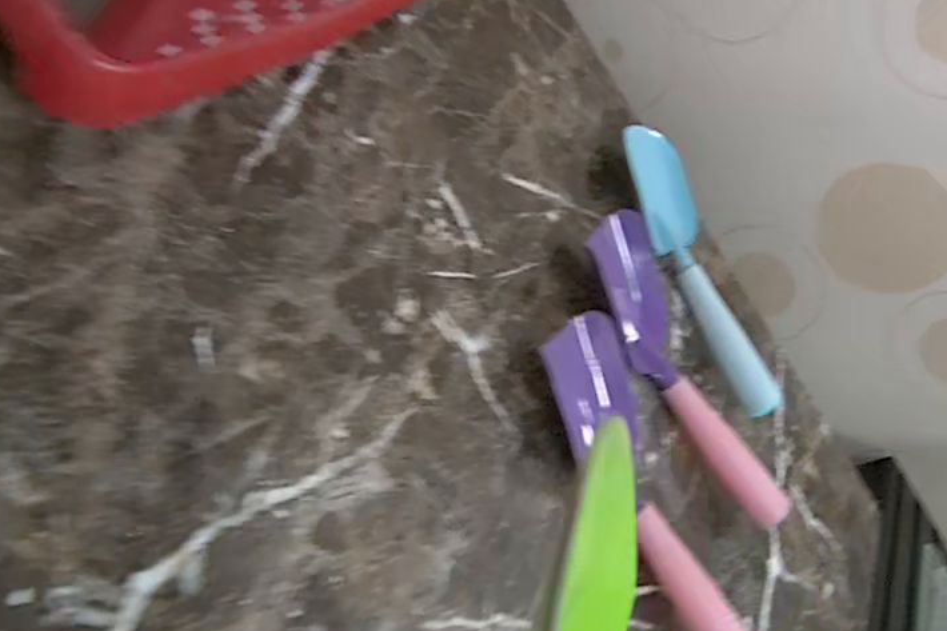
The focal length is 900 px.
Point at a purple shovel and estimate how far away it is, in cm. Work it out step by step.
Position in the image: (619, 247)
Endpoints: (602, 224), (756, 520)
Size in pixels = sqrt((756 - 602)**2 + (520 - 224)**2) = 334 px
Physical size ~ 19.6 cm
Distance from the camera = focal length * physical size / size in pixels = 900 * 19.6 / 334 = 52.8 cm
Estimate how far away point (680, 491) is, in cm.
53.7
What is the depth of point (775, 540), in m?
0.594
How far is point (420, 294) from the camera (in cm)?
44.0
